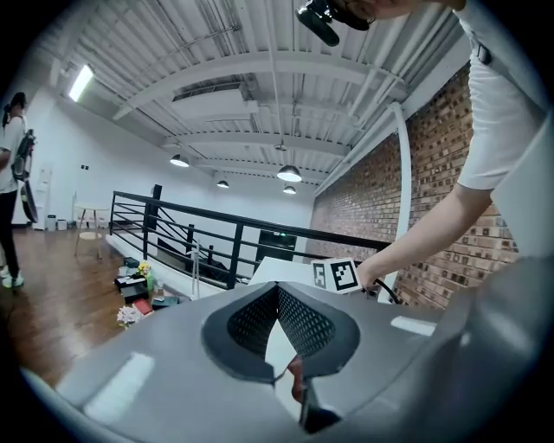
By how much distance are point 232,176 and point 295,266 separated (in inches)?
221.18

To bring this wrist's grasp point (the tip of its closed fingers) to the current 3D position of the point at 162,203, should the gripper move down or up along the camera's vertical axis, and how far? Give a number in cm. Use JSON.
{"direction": "up", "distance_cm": 23.9}

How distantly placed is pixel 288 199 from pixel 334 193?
226.6 cm

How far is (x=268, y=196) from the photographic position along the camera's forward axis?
5.443 meters

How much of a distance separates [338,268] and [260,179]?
5569 mm

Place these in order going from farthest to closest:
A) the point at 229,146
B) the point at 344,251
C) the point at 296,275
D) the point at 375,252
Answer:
the point at 229,146
the point at 344,251
the point at 375,252
the point at 296,275

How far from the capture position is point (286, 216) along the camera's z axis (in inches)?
214.90

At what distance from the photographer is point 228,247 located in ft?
18.375

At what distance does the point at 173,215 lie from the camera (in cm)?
403.0

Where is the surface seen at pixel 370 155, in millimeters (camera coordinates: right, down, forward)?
(1540, -1048, 1765)

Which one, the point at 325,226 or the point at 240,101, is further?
the point at 325,226

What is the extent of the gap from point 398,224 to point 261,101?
2.414 m

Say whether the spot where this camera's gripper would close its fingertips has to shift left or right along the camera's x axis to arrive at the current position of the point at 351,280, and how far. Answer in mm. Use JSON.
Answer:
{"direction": "right", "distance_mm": 131}

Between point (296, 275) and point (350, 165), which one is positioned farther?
point (350, 165)

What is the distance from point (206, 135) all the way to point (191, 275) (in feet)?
11.465

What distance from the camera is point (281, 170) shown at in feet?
8.242

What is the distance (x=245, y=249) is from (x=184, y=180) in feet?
12.889

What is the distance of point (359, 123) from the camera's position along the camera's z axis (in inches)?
57.39

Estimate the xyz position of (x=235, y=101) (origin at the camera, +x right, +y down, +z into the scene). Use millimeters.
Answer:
(-619, -1782, 1544)

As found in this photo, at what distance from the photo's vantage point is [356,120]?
5.302 ft

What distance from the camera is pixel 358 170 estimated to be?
214.2 centimetres

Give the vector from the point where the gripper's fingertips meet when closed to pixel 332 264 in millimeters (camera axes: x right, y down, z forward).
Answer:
(97, 32, 116)

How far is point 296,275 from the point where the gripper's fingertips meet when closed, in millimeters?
586

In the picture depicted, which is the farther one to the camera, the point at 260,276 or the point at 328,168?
the point at 328,168

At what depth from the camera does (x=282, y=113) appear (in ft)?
6.658

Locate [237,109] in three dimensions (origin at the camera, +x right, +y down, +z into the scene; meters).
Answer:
(-0.635, -1.782, 1.716)

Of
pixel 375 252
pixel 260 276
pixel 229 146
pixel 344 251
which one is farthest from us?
pixel 229 146
